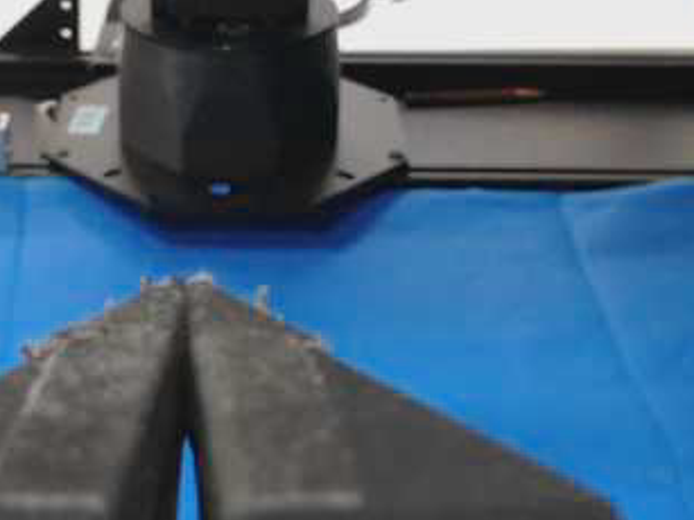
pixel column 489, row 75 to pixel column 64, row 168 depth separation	14.4 cm.
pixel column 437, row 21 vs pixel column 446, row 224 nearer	Pixel column 446, row 224.
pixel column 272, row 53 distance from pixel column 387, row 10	37.6 cm.
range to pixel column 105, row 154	80.2 cm.
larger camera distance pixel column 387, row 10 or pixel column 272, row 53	Pixel column 387, row 10.
